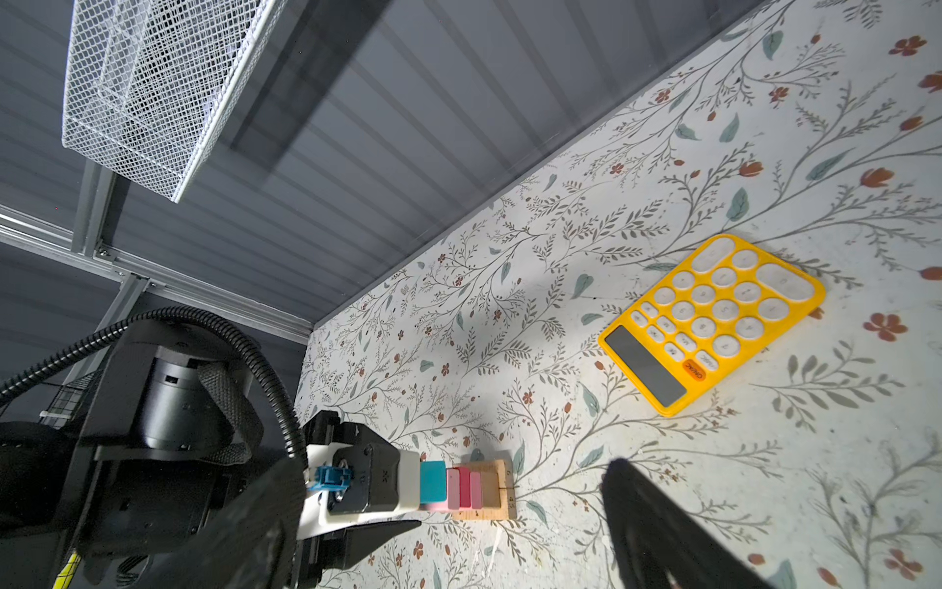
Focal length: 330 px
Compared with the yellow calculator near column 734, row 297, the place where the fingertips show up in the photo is lower.
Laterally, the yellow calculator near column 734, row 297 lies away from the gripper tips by 22.4 centimeters to the right.
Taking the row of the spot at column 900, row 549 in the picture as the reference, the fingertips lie above it.
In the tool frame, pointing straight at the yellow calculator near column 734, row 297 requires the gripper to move down.
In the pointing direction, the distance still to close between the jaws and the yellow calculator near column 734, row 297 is 16.5 centimeters.
